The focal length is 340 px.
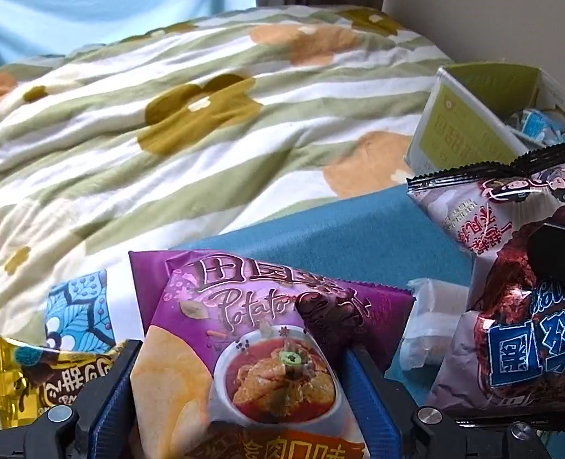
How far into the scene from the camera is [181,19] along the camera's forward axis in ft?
3.70

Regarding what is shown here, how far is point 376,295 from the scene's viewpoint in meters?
0.11

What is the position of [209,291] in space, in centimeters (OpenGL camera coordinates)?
(-2.0, -1.8, -9.4)

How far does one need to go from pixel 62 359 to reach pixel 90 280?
0.383ft

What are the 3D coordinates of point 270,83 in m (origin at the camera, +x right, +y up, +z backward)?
(-0.021, 0.330, -0.725)

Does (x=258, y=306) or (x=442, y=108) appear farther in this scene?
(x=442, y=108)

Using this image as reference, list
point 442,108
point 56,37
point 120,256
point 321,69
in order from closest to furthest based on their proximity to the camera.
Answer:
1. point 442,108
2. point 120,256
3. point 321,69
4. point 56,37

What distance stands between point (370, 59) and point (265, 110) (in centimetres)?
40.9

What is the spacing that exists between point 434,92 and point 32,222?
648 mm

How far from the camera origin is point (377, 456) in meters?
0.07

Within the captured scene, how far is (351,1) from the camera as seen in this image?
121.5 centimetres

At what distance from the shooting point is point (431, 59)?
87.0cm

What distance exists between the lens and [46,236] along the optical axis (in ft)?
1.62

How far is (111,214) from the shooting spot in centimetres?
52.7

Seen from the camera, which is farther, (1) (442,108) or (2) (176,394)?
(1) (442,108)

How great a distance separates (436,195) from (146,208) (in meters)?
0.48

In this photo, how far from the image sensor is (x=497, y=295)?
0.11 metres

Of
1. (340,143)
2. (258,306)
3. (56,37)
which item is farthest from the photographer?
(56,37)

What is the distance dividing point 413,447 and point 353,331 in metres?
0.04

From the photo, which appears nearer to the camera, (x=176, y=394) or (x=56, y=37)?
(x=176, y=394)

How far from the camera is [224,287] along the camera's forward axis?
96 mm

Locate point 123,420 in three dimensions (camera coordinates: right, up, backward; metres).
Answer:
(-0.040, -0.048, -0.070)

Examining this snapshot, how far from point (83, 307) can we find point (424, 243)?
31.6 cm
